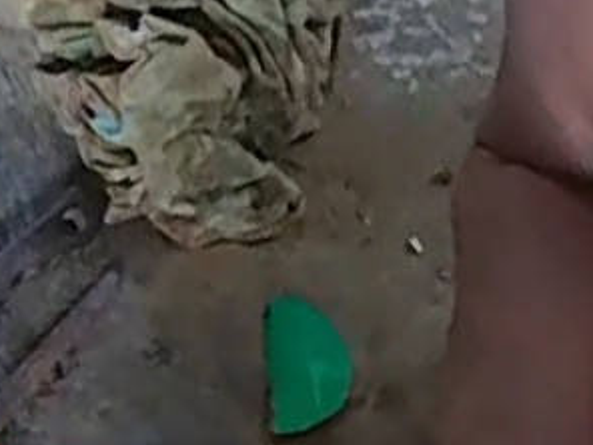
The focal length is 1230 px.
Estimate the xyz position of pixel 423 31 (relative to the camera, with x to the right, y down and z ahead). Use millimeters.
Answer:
(82, -125, 824)

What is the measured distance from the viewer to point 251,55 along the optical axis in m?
0.71

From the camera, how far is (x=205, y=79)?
68.8 cm

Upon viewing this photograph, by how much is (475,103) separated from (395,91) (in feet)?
0.16

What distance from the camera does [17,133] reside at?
2.522ft

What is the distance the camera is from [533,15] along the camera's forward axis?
33.1 centimetres

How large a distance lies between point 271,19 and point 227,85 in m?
0.05

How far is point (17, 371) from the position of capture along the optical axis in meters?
0.65

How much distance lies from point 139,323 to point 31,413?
0.08m

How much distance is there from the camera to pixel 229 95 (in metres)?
0.71

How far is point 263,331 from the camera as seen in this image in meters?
0.69

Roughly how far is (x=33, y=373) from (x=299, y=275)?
162 millimetres

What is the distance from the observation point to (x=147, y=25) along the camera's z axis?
0.70 m

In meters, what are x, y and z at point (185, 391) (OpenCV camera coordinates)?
(-0.060, 0.091, 0.662)

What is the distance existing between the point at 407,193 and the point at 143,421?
21.2cm

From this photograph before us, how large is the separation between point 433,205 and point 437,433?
153 mm

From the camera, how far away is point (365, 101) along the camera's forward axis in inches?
30.79

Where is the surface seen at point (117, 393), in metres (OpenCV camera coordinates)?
(-0.096, 0.092, 0.657)
